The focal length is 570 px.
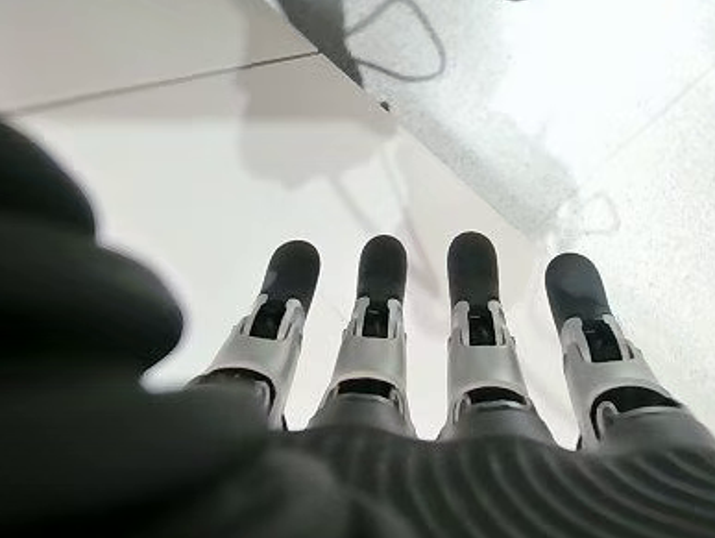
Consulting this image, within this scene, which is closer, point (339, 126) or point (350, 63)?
point (339, 126)

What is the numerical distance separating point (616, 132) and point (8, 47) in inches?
20.53

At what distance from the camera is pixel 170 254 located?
0.179m

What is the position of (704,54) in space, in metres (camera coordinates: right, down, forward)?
(0.326, -0.202, 0.522)

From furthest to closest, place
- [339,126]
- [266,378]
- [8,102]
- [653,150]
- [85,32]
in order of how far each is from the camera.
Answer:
[653,150]
[339,126]
[85,32]
[8,102]
[266,378]

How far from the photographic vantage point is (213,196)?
0.718 feet

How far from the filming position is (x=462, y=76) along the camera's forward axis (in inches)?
22.34

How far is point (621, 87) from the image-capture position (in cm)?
54.4

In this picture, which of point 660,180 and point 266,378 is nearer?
point 266,378

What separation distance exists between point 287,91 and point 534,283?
23.3 cm

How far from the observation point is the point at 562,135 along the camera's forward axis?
568 millimetres

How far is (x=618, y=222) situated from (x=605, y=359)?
54.0cm

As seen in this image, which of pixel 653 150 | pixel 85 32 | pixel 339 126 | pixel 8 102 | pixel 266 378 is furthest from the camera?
pixel 653 150

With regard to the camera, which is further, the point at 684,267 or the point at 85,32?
the point at 684,267

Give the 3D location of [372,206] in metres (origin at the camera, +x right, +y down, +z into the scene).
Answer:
(0.009, -0.037, 0.327)

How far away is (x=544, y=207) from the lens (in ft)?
1.952

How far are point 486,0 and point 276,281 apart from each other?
513 mm

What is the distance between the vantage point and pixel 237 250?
206 mm

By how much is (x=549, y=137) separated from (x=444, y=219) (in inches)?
9.23

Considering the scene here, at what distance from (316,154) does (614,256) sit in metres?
0.400

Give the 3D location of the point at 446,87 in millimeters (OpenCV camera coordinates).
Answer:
(91, -186, 574)

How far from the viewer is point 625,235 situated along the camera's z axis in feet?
1.926

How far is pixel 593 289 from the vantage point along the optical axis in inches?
4.74
